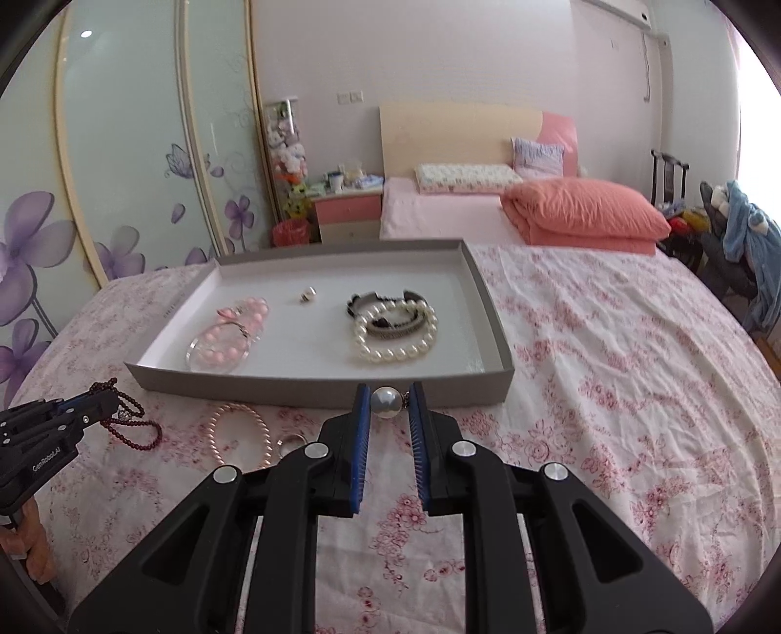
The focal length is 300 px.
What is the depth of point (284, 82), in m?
1.585
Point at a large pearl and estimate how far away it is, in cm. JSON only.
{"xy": [387, 403], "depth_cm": 12.0}
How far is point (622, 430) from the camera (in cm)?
15.5
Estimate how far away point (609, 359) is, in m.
0.209
